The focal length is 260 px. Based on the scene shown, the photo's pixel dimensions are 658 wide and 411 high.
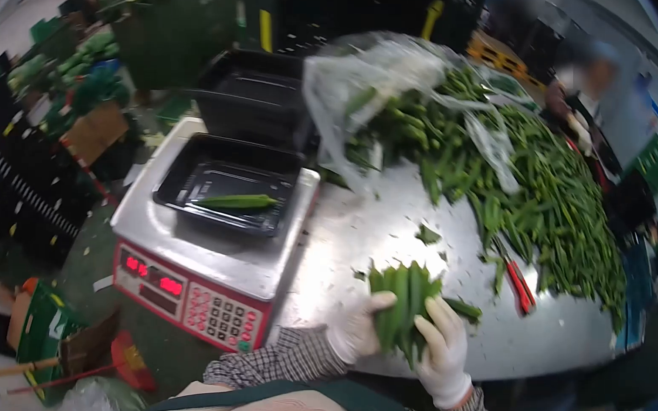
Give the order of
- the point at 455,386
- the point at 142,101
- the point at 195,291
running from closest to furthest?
the point at 455,386, the point at 195,291, the point at 142,101

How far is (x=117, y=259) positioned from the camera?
339 mm

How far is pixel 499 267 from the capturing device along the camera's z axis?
475 mm

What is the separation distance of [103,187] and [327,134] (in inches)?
69.27

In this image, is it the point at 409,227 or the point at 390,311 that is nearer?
the point at 390,311

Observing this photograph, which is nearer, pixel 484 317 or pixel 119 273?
pixel 119 273

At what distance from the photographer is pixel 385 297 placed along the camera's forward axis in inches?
11.57

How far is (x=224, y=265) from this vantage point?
320 millimetres

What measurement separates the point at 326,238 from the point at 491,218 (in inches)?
15.09

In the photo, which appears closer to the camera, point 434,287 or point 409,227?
point 434,287

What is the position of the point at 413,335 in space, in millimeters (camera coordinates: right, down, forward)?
(106, 159, 281)

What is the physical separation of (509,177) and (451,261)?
0.29 metres

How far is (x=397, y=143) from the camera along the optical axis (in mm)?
583

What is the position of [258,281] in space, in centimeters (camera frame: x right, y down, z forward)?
(-9.1, 9.7, 31.6)

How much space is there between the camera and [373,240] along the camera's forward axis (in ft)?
1.59

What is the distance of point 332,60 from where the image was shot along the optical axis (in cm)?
37.3

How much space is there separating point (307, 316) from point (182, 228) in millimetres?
242

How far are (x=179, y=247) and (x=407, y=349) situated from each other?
0.34 m

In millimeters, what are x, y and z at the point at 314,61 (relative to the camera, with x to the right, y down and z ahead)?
(-18, -209, 335)

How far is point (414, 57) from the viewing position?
1.454 ft

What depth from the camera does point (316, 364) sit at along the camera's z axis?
0.946 ft

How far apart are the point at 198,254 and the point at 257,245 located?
0.09 m

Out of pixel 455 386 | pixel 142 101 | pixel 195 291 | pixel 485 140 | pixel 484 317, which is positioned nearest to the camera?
pixel 455 386
